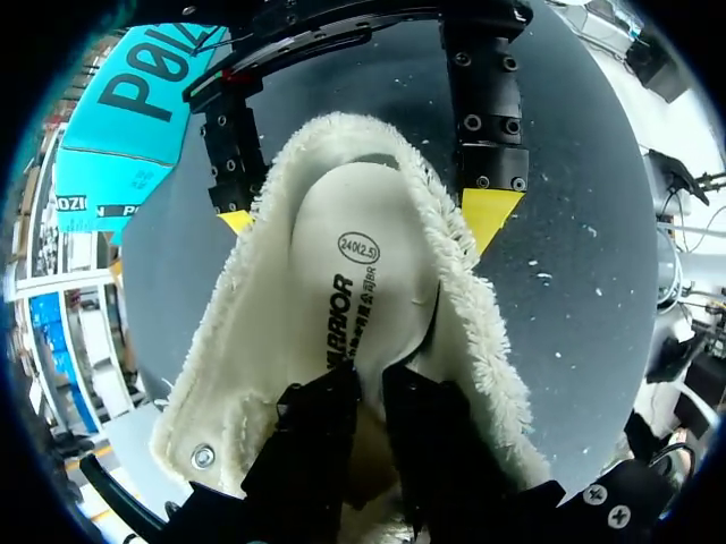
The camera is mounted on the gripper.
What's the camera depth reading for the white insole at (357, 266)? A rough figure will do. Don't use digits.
Ten centimetres
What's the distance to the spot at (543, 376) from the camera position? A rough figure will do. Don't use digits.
Nine centimetres
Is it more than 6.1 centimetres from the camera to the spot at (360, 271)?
Yes
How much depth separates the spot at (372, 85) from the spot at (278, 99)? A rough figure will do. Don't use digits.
Two centimetres
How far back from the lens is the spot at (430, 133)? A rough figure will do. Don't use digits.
Ten centimetres
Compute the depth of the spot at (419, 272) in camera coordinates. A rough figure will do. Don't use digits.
Nine centimetres
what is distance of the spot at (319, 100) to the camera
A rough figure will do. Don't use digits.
Twelve centimetres
